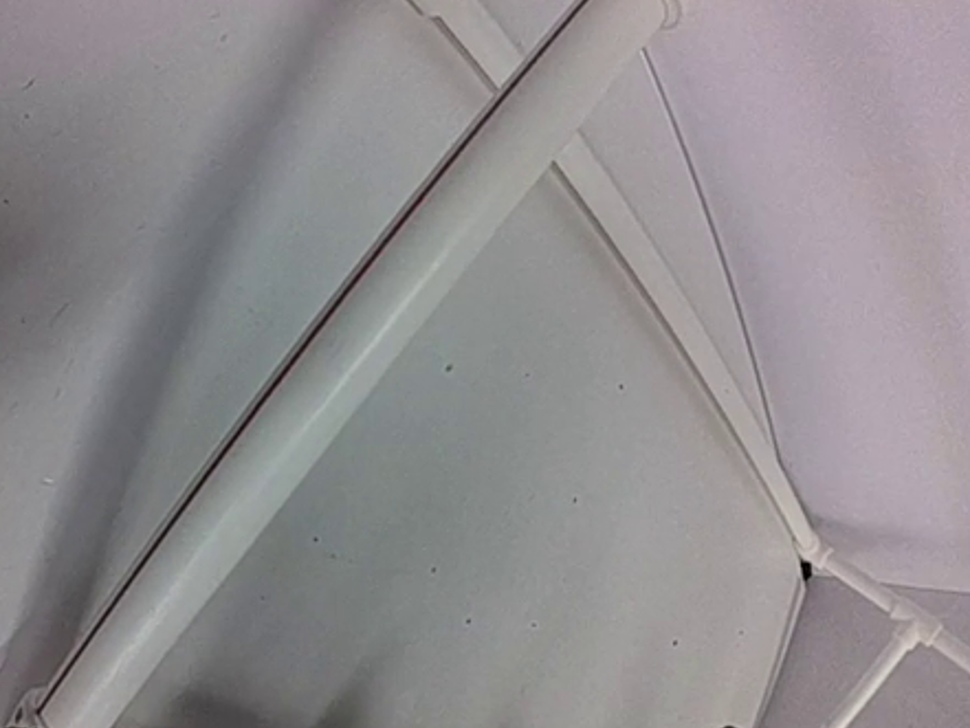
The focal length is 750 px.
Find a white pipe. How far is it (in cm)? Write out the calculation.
Location: (506, 150)
Edge pixels: (314, 326), (380, 378)
Apparent size = √((380 - 314)² + (378 - 326)²) = 84 px
Real size ≈ 2.3 cm
Depth = focal length · real size / apparent size = 750 · 2.3 / 84 = 20.5 cm
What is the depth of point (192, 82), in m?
0.28
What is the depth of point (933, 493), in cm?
72.8
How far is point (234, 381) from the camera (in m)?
0.30
